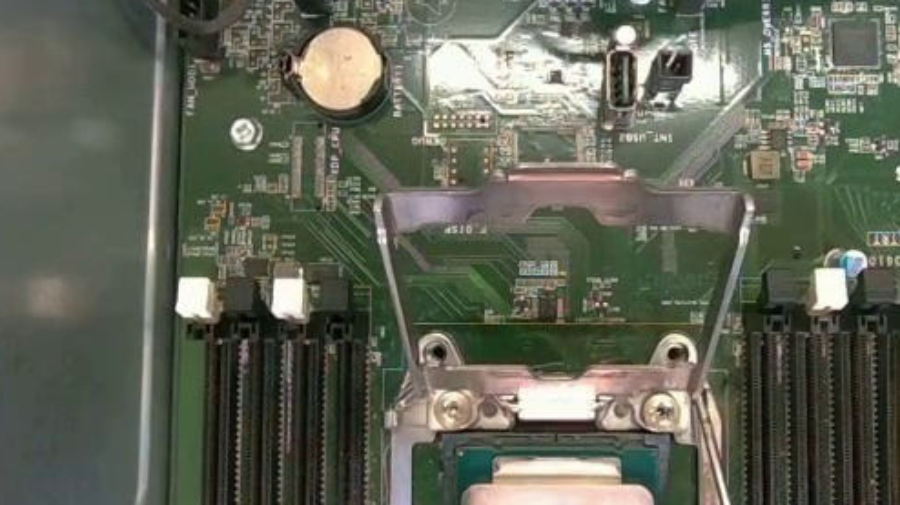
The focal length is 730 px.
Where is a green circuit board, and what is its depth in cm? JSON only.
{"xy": [806, 112], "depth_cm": 17.2}
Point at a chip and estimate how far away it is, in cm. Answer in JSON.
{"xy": [853, 35], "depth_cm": 17.2}
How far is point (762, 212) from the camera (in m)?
0.17
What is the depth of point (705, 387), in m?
0.17
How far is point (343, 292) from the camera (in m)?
0.15
